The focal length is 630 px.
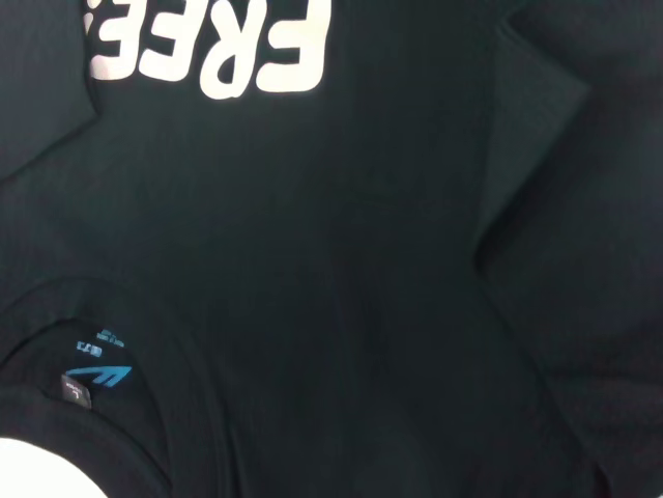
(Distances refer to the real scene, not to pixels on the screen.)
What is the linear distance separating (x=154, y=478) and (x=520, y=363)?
6.28 inches

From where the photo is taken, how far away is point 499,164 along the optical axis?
232mm

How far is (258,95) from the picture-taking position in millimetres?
297

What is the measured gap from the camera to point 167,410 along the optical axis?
27.7 centimetres

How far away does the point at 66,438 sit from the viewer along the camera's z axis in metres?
0.291

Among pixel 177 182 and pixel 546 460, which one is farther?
pixel 177 182

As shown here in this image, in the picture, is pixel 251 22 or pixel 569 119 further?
pixel 251 22

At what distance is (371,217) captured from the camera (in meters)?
0.256

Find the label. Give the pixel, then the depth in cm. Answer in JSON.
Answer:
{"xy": [99, 376], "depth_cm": 30.0}

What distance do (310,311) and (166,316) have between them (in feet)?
0.247

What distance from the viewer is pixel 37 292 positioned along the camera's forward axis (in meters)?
0.331

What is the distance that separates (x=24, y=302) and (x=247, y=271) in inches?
5.41

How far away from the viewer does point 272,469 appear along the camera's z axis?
249 millimetres

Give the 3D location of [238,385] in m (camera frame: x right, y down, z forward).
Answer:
(-0.042, 0.057, 0.265)

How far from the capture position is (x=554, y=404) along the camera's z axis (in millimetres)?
209

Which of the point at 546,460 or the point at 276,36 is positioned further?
the point at 276,36

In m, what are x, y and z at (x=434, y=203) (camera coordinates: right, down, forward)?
(0.038, -0.018, 0.244)

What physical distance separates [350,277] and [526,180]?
0.254 feet
